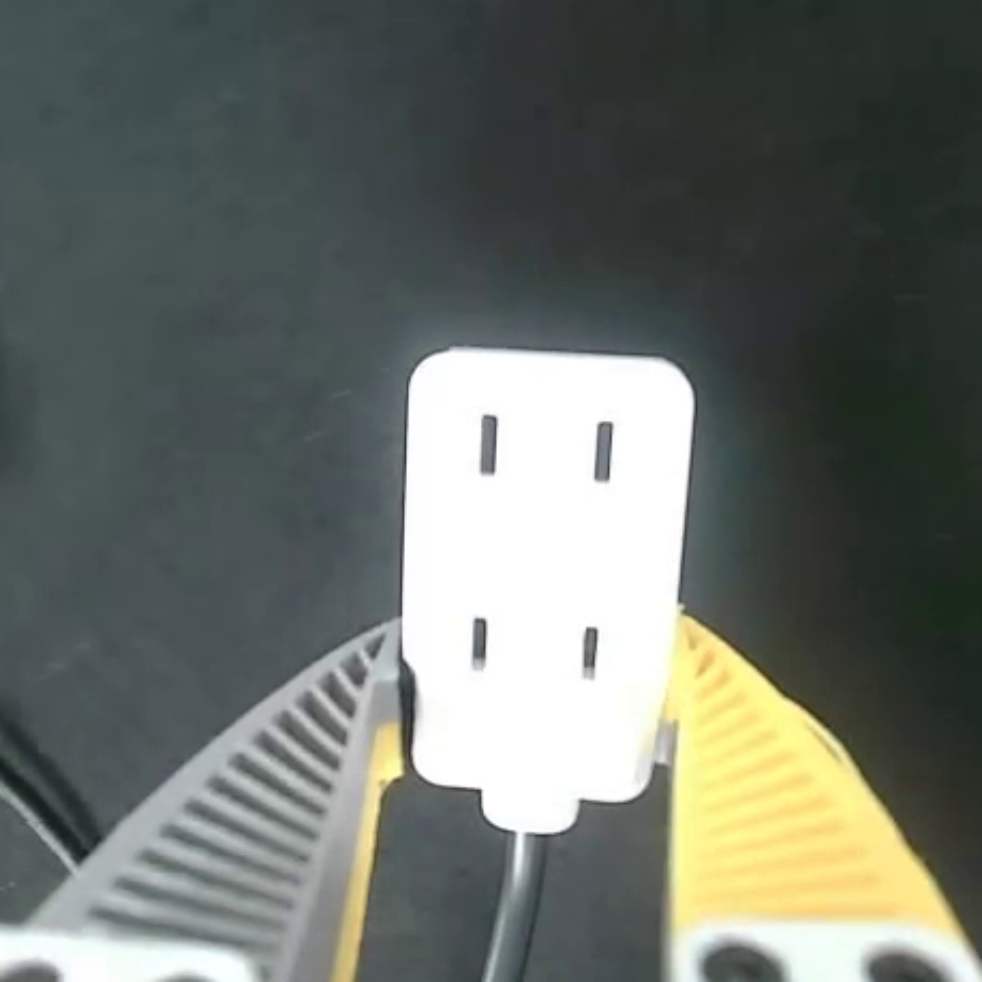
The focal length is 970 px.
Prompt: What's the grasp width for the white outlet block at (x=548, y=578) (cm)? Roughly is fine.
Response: 3 cm.

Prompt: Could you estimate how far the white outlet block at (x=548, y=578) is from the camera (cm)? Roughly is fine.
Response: 12 cm.

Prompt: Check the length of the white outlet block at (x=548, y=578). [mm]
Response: 60 mm.

